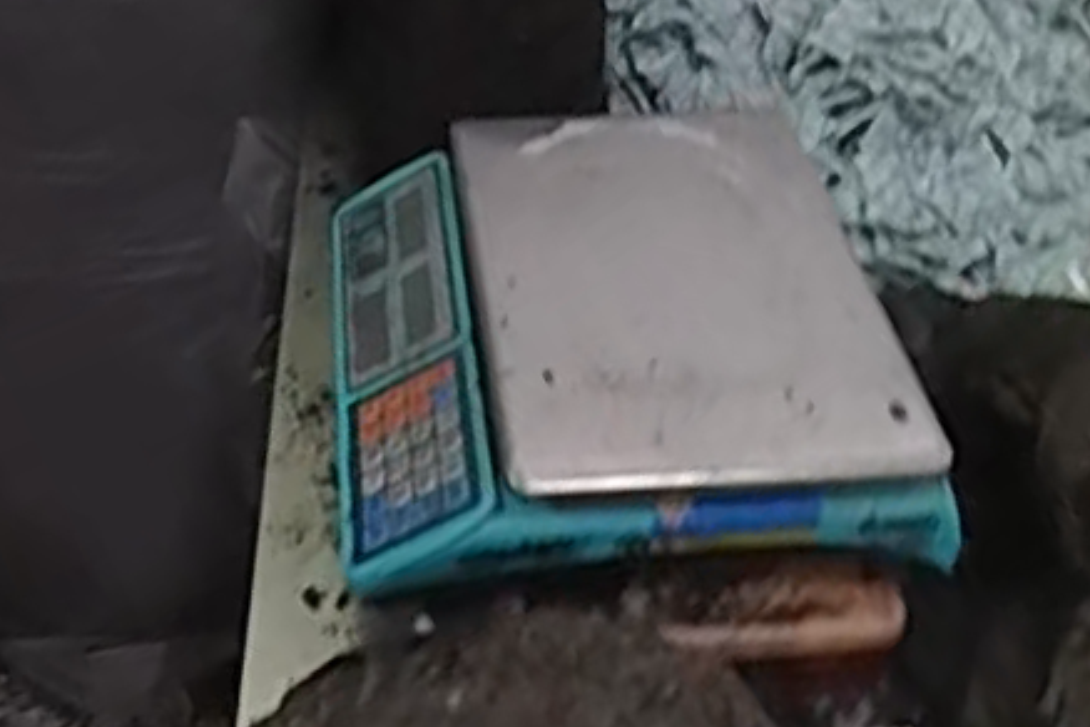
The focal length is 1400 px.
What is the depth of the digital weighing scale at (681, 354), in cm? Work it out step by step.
Endpoints: (332, 427), (941, 427)
Physical span ≈ 35.9 cm
Span in pixels = 941 - 332 = 609 px
Depth = focal length * physical span / span in pixels = 1400 * 35.9 / 609 = 82.5 cm
